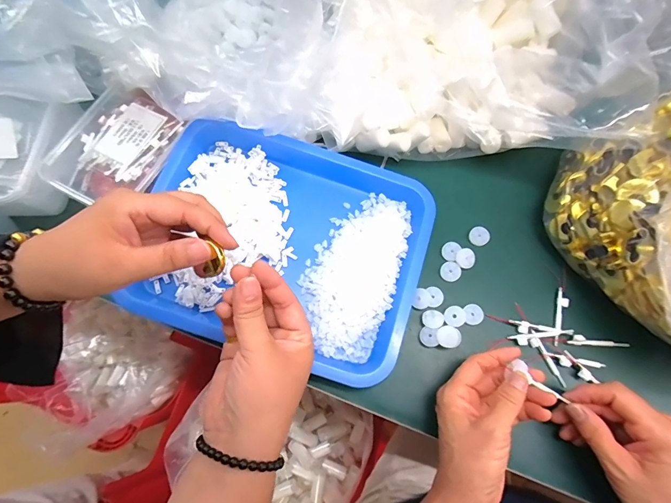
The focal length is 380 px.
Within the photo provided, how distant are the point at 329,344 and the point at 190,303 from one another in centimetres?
14.1

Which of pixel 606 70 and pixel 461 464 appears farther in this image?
pixel 606 70

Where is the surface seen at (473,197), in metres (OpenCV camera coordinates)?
(0.162, -0.063, 0.436)

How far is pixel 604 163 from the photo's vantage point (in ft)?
1.134

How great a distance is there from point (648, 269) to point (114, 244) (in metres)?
0.415

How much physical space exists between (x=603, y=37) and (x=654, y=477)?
36.0cm

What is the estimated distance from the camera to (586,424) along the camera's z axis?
1.006ft

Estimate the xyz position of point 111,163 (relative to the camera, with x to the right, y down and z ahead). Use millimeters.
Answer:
(-240, -94, 403)

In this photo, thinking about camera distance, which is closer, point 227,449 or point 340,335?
point 227,449

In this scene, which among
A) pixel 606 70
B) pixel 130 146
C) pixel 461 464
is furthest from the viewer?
pixel 130 146

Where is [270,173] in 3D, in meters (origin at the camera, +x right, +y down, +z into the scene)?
(-0.073, -0.088, 0.420)

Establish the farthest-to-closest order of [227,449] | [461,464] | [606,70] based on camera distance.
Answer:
1. [606,70]
2. [461,464]
3. [227,449]

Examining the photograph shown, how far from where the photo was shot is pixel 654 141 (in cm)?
32.2

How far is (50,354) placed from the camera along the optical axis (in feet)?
1.144

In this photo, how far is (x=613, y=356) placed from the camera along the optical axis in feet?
1.204

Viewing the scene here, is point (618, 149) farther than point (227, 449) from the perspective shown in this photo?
Yes

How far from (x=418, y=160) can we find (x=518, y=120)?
0.359ft

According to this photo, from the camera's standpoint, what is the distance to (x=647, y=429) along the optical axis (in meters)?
0.282

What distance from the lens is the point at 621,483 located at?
287mm

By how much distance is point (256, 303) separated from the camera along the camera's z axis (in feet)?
0.871

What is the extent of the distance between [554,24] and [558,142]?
0.424 ft

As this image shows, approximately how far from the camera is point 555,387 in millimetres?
360

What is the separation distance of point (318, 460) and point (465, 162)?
0.517 m
